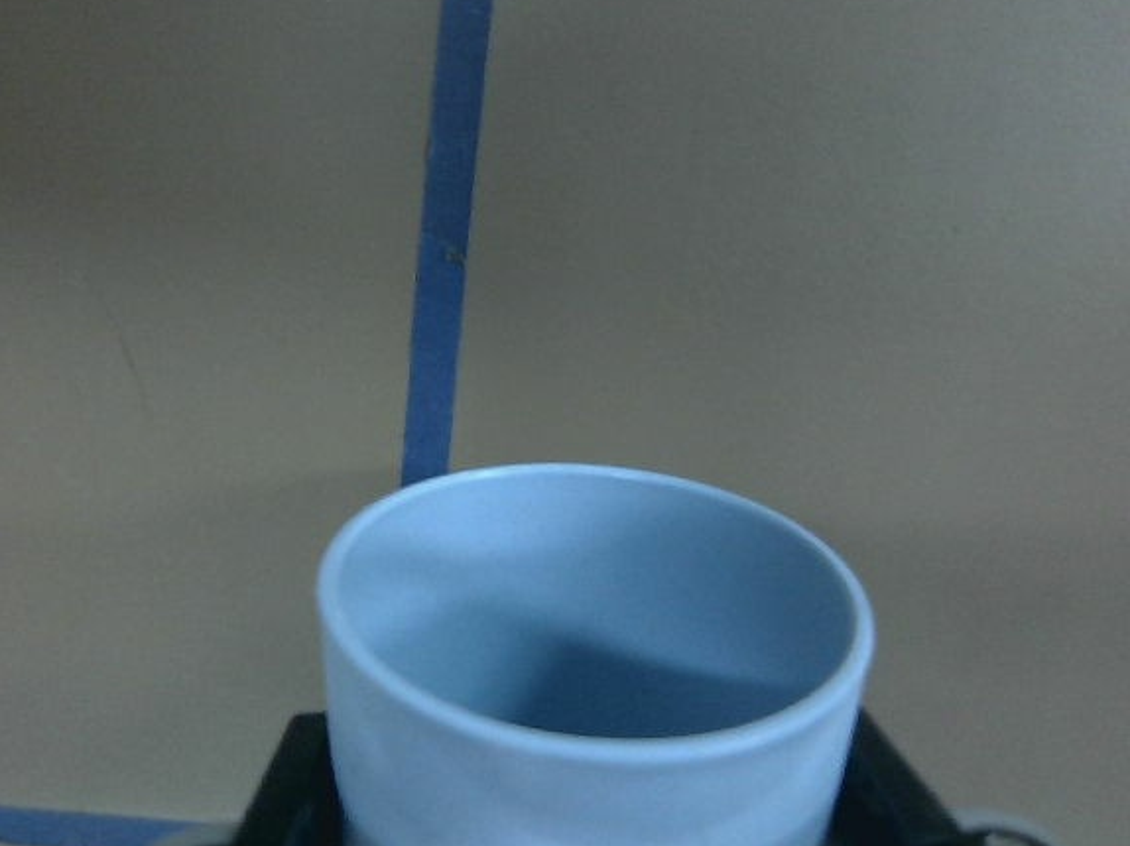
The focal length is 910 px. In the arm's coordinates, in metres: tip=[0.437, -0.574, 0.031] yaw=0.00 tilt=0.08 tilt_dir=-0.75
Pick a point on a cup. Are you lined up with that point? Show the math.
Cup: pixel (599, 667)
Where the gripper would land: (565, 713)
Gap right in the image ≈ 0.007 m
Gap up in the image ≈ 0.009 m
Image right, in the arm's axes = (cos(yaw), sin(yaw)) = (cos(0.00), sin(0.00)) = (1.000, 0.000)
Image up, in the arm's axes = (-sin(yaw), cos(yaw)) = (0.000, 1.000)
Move = gap right × image right + gap up × image up = 0.007 × (1.000, 0.000) + 0.009 × (0.000, 1.000) = (0.007, 0.009) m
New position = tip + move = (0.437, -0.574) + (0.007, 0.009) = (0.444, -0.565) m
Distance to move = √(0.007² + 0.009²) = 0.011 m
Lined up (within 0.02 m)? 0.011 < 0.02, so yes
